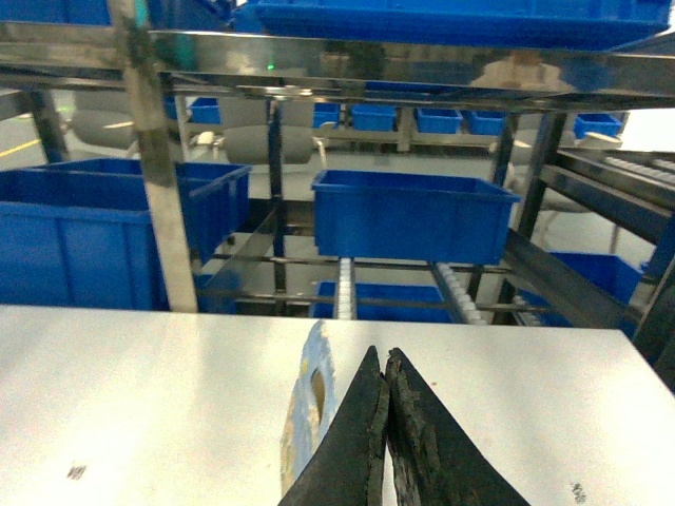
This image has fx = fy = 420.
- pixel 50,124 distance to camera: 45.6 in.
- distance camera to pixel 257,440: 16.7 in.
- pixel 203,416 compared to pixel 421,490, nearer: Pixel 421,490.
